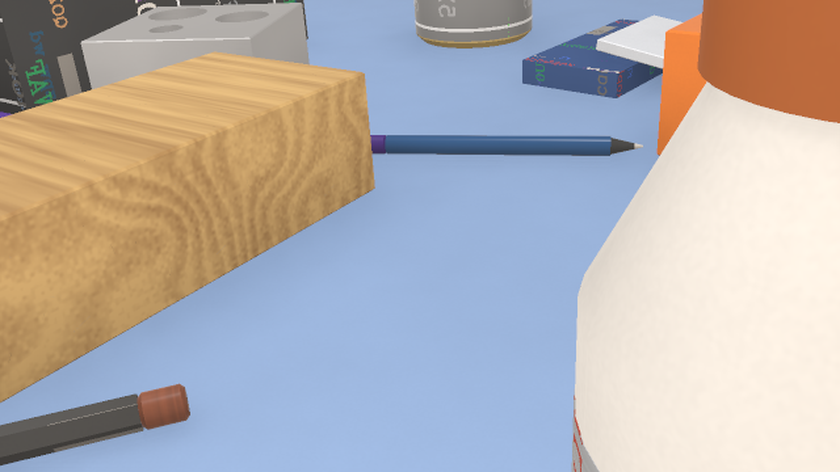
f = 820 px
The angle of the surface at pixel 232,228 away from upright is 0°.
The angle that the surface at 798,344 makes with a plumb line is 26°.
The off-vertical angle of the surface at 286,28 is 0°.
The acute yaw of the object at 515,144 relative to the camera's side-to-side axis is 10°.
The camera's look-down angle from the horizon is 26°.
